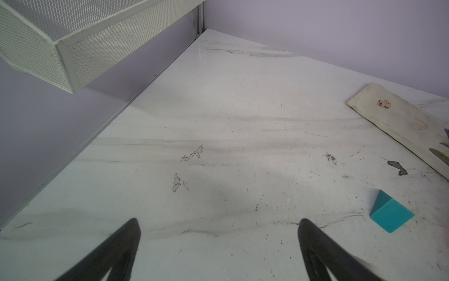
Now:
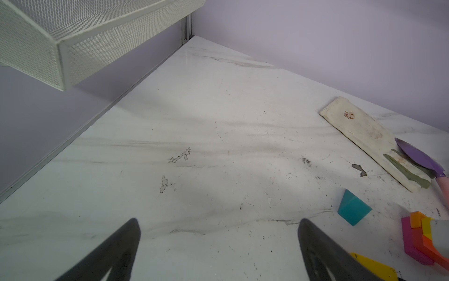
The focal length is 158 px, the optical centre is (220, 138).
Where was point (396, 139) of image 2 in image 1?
[445, 130]
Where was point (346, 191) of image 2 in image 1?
[380, 192]
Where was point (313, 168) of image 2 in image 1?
[339, 166]
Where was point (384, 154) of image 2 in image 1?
[430, 149]
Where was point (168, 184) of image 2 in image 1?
[180, 183]
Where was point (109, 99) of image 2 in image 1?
[125, 99]
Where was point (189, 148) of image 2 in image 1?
[201, 146]
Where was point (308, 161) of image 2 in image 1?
[333, 158]
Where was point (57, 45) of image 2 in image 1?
[56, 46]
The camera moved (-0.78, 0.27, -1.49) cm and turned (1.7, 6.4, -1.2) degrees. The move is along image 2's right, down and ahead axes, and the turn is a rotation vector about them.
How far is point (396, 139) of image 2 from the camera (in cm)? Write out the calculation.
Match in image 1: (445, 130)
Lens distortion: small
Without the rotation = (445, 130) rotated by (-1.7, -6.4, 1.2) degrees = (399, 139)
Parallax in x = 399 - 396 = 3 px, too small to triangulate
Depth by eye ~ 40.3 cm
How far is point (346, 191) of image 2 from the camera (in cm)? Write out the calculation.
Match in image 1: (380, 192)
Lens distortion: small
Without the rotation = (380, 192) rotated by (-1.7, -6.4, 1.2) degrees = (348, 195)
Parallax in y = 195 - 191 = 4 px, too small to triangulate
Depth by eye ~ 30.0 cm
